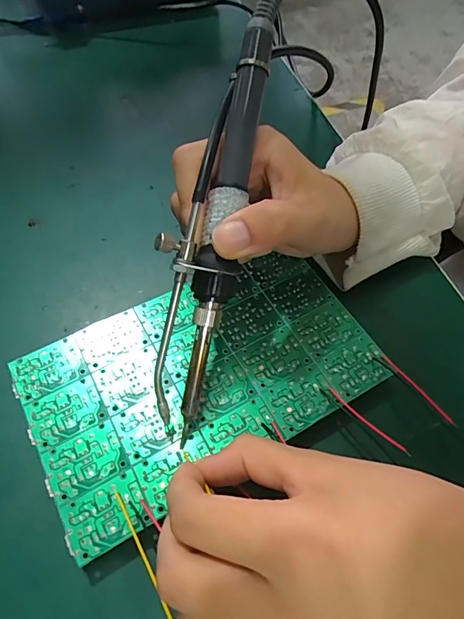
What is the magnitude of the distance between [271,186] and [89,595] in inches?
7.83

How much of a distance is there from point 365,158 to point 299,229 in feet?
0.377

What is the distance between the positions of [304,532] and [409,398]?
13.0 centimetres

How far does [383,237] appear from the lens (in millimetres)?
243

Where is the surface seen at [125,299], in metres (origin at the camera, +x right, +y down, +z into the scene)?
(-0.066, -0.006, 0.257)

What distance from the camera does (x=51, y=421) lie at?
0.200 m

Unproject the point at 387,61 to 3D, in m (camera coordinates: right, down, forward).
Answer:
(0.588, -0.941, 1.594)

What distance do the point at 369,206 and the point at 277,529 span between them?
0.558 feet

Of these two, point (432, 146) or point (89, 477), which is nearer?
point (89, 477)

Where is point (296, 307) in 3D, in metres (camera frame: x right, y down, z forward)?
(0.037, -0.001, 0.242)

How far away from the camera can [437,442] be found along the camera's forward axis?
0.724 ft

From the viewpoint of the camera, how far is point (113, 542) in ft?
0.584

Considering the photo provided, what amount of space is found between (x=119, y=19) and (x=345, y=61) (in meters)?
1.502

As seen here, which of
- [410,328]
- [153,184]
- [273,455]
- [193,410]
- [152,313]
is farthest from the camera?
[153,184]

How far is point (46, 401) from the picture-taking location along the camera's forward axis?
0.671 feet

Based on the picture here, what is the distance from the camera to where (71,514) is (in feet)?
0.595

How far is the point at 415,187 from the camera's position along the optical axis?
0.249 metres

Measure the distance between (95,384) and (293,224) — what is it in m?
0.125

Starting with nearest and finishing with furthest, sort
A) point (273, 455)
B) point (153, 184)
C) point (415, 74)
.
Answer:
point (273, 455), point (153, 184), point (415, 74)

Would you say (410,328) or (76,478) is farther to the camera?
(410,328)

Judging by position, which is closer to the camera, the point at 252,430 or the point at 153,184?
the point at 252,430

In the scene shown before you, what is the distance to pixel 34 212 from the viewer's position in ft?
0.934

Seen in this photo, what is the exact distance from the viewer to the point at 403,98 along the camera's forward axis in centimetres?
154.2
